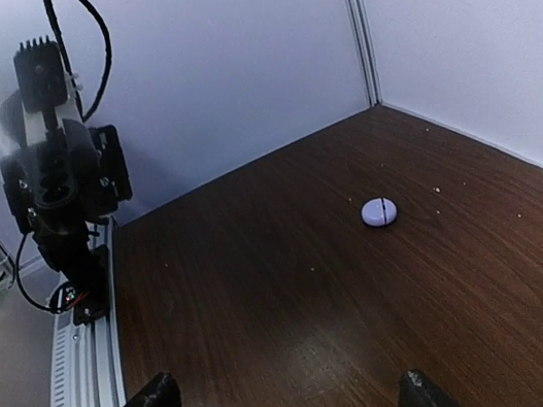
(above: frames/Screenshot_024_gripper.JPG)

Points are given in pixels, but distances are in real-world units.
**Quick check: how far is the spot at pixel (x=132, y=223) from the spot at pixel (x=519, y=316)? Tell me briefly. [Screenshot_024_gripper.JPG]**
68.9 cm or so.

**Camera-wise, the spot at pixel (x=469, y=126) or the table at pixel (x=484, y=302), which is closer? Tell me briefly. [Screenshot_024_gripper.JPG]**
The table at pixel (x=484, y=302).

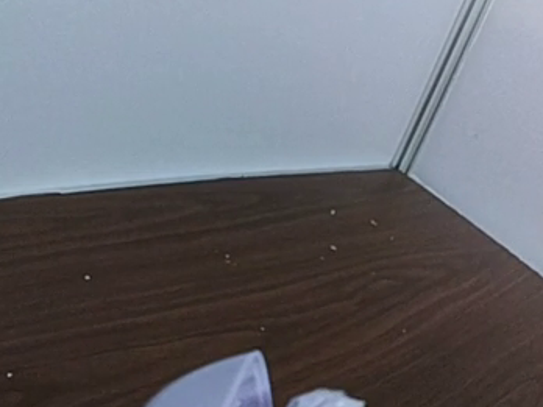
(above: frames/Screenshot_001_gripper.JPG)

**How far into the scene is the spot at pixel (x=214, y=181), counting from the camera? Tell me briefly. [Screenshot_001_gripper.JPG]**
I'd estimate 63.8 cm.

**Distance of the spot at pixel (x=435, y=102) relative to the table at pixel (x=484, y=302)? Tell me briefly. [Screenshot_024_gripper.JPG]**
Roughly 49.4 cm in a straight line.

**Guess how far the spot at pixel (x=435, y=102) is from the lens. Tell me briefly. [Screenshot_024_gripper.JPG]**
Roughly 67.6 cm from the viewpoint.

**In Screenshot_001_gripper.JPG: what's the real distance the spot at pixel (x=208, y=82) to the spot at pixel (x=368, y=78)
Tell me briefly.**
28.4 cm or so.

